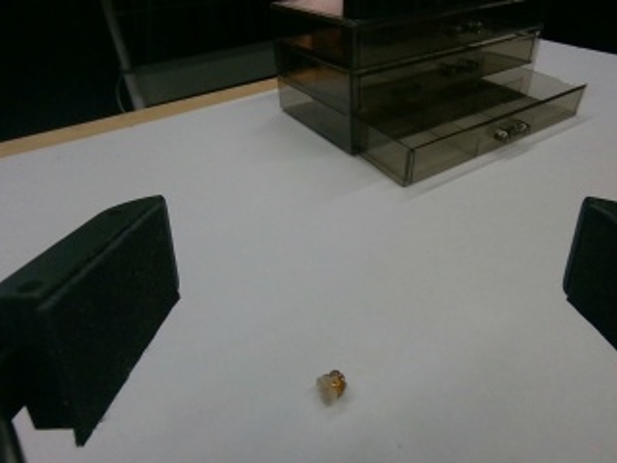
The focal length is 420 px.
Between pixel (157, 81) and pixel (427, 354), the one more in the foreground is pixel (427, 354).
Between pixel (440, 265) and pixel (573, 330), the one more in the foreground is pixel (573, 330).
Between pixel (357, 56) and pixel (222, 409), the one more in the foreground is pixel (222, 409).
